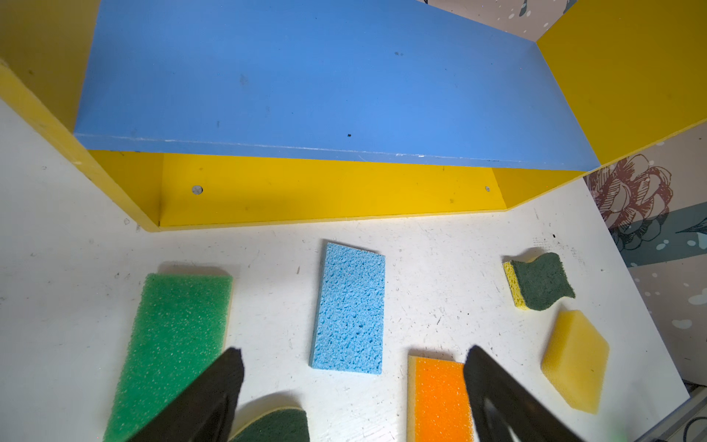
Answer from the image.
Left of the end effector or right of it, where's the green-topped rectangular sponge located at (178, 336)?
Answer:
left
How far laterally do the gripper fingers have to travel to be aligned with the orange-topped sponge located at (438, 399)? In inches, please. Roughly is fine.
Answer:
right by 4 inches
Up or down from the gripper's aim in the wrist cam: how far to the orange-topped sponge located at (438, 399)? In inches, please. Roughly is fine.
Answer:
down by 8 inches
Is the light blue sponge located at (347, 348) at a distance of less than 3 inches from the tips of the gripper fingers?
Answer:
no
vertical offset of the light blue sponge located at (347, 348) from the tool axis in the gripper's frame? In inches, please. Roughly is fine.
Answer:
down by 6 inches
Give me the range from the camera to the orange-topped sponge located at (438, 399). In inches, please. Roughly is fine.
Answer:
10 inches
